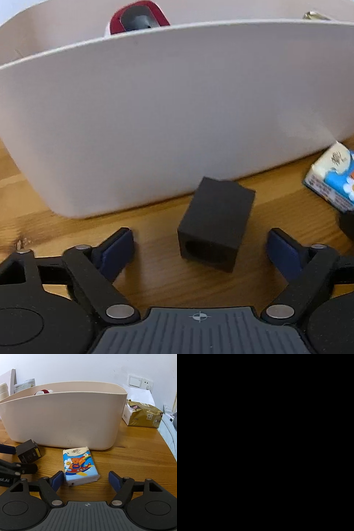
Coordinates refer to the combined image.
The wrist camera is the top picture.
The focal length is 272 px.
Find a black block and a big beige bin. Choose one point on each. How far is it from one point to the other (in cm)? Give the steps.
Black block: pixel (216, 224), depth ≈ 13.7 cm
Big beige bin: pixel (172, 119), depth ≈ 12.2 cm
Gap across the image ≈ 5.5 cm
Depth gap = 13.7 - 12.2 = 1.5 cm
Total distance = √(gap across the image² + depth gap²) = √(5.5² + 1.5²) = 5.7 cm
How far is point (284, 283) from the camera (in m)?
0.144
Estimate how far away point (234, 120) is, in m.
0.136
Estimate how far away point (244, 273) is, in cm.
15.0
